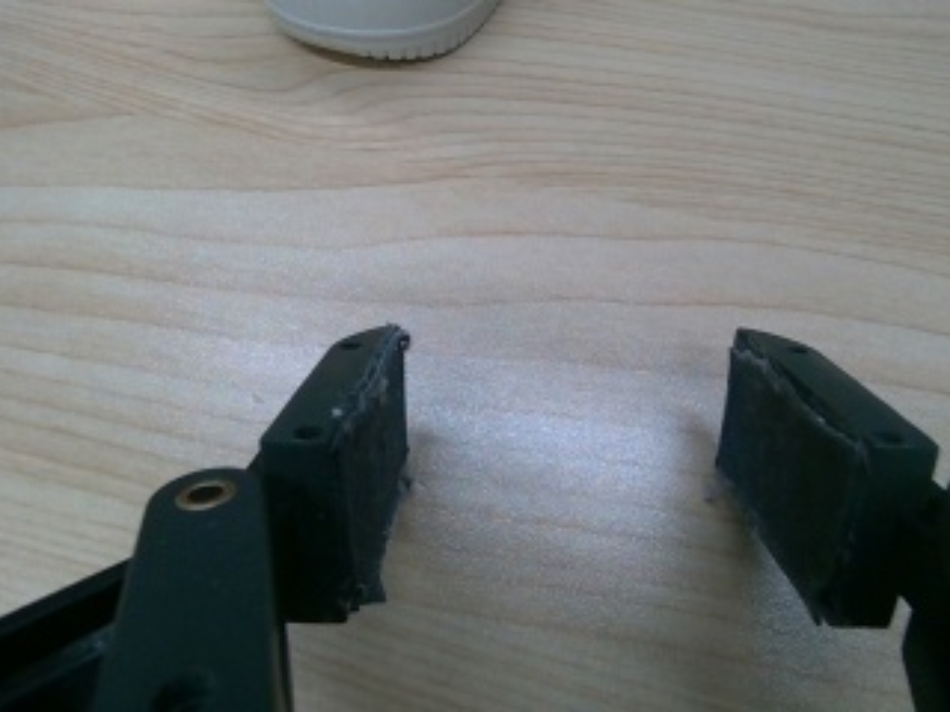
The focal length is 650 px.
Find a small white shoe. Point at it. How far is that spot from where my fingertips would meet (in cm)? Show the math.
Where the fingertips would meet: at (563, 393), depth: about 11.2 cm
Small white shoe: at (423, 31), depth: about 15.3 cm
Forward = object depth - fingertip depth = 15.3 - 11.2 = 4.1 cm
Right of the fingertips: about -3.0 cm
Down from the fingertips: about -8.4 cm
Straight-line distance = sqrt(forward^2 + right^2 + down^2) = sqrt(4.1^2 + (-3.0)^2 + (-8.4)^2) = 9.8 cm
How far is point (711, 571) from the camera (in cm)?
10.1
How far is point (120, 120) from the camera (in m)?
0.148
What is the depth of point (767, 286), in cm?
12.8
